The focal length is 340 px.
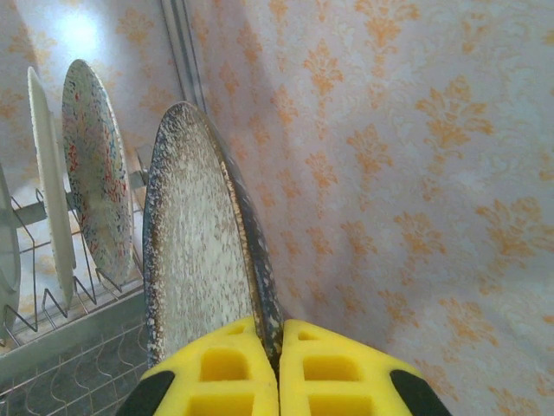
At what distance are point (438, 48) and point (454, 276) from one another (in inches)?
7.67

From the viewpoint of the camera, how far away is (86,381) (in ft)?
1.931

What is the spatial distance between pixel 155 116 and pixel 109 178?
0.983 ft

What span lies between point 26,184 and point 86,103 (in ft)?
0.911

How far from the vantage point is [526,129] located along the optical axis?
208 mm

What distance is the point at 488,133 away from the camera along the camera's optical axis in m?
0.229

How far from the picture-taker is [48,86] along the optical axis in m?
0.505

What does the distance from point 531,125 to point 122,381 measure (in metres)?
0.678

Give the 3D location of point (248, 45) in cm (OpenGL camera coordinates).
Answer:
(-4.1, 20.4, -43.1)

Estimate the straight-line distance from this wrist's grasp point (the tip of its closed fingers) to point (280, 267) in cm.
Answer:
58.0

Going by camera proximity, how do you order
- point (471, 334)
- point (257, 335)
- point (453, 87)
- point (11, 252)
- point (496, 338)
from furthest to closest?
point (11, 252) → point (471, 334) → point (496, 338) → point (453, 87) → point (257, 335)

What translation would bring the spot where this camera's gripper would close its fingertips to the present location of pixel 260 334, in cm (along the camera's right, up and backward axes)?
(-0.5, 0.5, 1.5)

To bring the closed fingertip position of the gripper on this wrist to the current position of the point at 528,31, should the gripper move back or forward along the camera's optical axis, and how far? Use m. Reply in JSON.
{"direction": "forward", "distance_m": 0.092}

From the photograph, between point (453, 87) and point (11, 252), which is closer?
point (453, 87)

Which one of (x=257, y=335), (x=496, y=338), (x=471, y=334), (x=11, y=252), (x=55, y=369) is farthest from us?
(x=55, y=369)

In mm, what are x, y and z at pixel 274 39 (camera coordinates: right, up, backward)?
(-7, 187, -381)

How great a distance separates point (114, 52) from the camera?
532 mm

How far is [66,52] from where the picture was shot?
1.628 feet

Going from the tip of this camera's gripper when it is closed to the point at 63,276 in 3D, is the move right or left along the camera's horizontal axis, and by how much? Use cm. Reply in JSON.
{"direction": "left", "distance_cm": 18.9}

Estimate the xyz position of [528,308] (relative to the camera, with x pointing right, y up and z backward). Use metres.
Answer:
(0.192, -0.080, -0.259)

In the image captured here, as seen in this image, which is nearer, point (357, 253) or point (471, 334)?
point (471, 334)

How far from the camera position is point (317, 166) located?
0.418 m

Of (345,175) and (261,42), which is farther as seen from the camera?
(261,42)

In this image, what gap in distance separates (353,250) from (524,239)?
208mm

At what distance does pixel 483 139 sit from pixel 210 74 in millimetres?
450

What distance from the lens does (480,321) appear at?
0.996ft

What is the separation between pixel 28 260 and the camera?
61.9 centimetres
